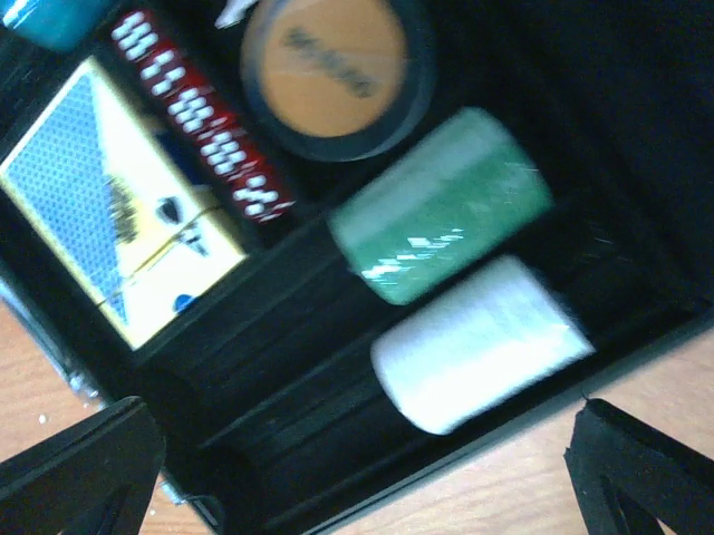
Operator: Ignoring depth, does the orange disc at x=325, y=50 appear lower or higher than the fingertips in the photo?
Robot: In the photo, the orange disc at x=325, y=50 appears higher than the fingertips.
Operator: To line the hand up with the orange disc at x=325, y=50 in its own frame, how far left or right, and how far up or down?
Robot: Move 1.3 centimetres left and 7.4 centimetres up.
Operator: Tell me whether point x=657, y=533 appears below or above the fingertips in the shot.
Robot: Point x=657, y=533 appears below the fingertips in the shot.
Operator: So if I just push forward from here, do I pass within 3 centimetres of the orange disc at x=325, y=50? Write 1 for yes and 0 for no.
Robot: 0
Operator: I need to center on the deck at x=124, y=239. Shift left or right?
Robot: That's left.
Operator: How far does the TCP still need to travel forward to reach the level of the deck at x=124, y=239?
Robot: It's 8.0 centimetres.
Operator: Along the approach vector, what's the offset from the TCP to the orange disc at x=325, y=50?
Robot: 8.8 centimetres forward.
